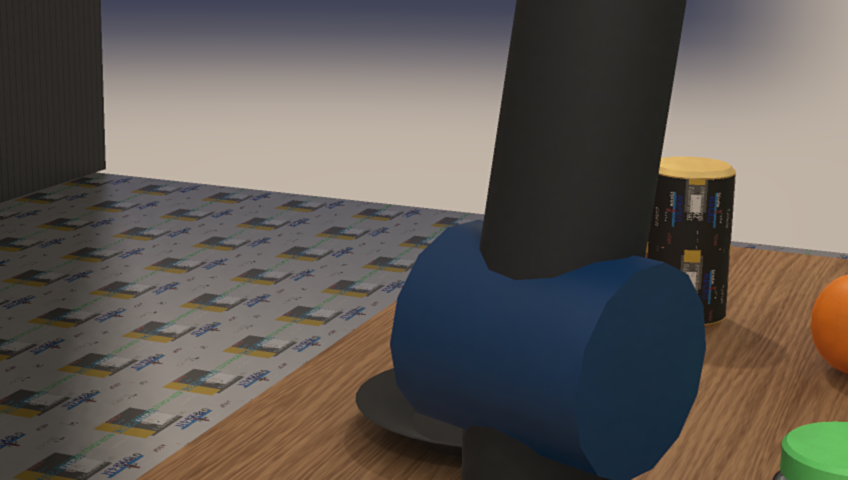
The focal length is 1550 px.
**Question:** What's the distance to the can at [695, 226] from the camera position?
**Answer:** Approximately 115.4 centimeters

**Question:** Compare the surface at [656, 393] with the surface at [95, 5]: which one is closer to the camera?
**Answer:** The surface at [656, 393]

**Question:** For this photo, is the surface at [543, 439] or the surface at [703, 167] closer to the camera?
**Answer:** The surface at [543, 439]

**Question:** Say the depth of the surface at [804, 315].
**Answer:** Approximately 121.9 centimeters

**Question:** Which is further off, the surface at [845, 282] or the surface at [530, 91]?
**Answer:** The surface at [845, 282]

